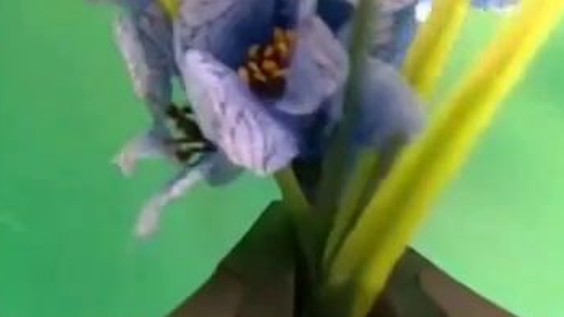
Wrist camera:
> Along the viewing direction, how far away is the blue spray at [280, 36] (centimeters)? A rough figure will do. Reply in plain English.
That's 8 cm.
> Need the farther of the point at [227, 54] and the point at [480, 212] from the camera. Reply in plain English.
the point at [480, 212]
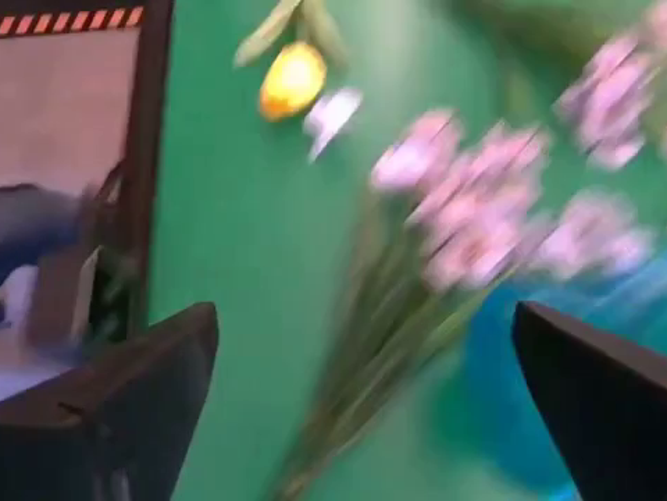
> Along the viewing direction, how far away is the point at [302, 169] (centimeters)? A rough figure will do. Reply in plain English.
That's 27 cm.
> Need the farther of the point at [213, 54] and the point at [592, 183] from the camera. Reply in plain English.
the point at [213, 54]
